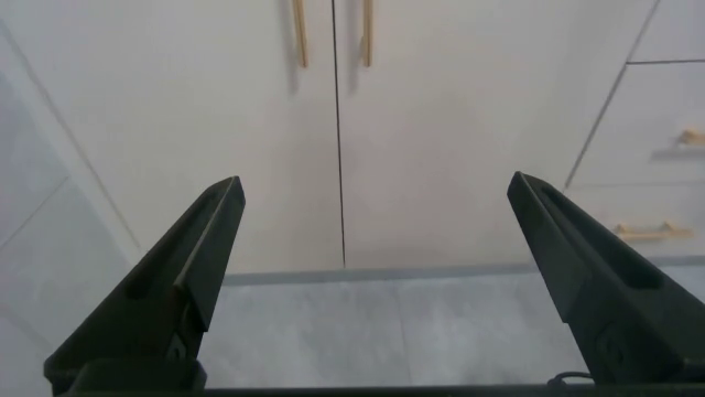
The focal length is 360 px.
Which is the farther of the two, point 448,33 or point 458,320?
point 458,320

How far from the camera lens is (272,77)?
19.42 inches

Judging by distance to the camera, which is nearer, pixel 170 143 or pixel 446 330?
pixel 170 143

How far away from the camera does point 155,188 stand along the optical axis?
24.08 inches

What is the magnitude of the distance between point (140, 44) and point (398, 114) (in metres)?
0.358

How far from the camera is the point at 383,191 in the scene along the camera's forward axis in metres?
0.653

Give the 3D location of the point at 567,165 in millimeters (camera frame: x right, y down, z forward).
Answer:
(382, -67, 628)

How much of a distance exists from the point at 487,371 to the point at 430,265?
252 millimetres

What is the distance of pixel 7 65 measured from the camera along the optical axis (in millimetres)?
457

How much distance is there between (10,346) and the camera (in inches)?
18.46

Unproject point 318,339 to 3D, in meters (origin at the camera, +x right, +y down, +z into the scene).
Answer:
(-0.075, 0.308, 0.815)

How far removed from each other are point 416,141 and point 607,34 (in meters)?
0.289

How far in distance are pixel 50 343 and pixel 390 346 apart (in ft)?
2.016

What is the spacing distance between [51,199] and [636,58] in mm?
888

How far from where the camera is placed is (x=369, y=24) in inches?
17.19

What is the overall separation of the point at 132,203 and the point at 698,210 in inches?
44.83

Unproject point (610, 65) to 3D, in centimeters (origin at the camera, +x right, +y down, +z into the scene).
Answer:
(36.9, -19.7, 50.4)

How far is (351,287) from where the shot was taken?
92.0 centimetres

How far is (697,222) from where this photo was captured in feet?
2.575

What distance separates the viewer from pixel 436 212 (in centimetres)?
69.5
